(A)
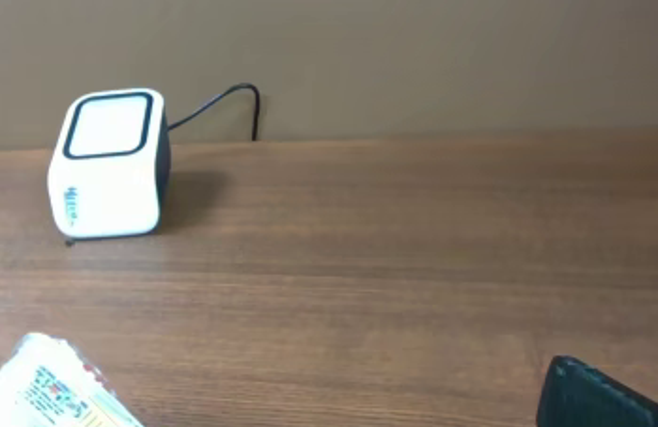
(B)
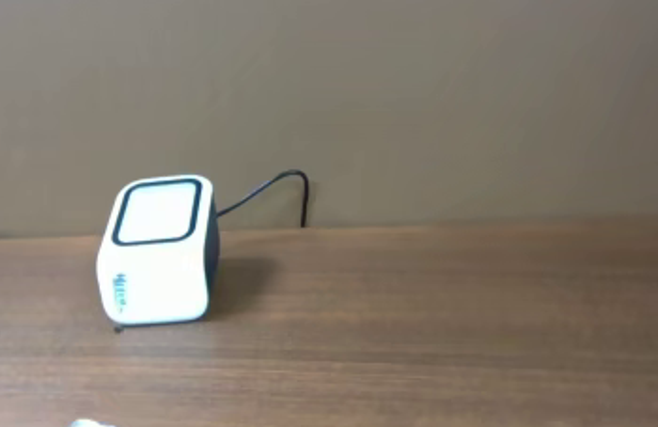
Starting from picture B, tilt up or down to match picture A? Down
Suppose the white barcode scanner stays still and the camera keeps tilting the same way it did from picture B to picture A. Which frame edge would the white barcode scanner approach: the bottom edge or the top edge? The top edge
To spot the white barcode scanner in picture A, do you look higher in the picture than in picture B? Yes
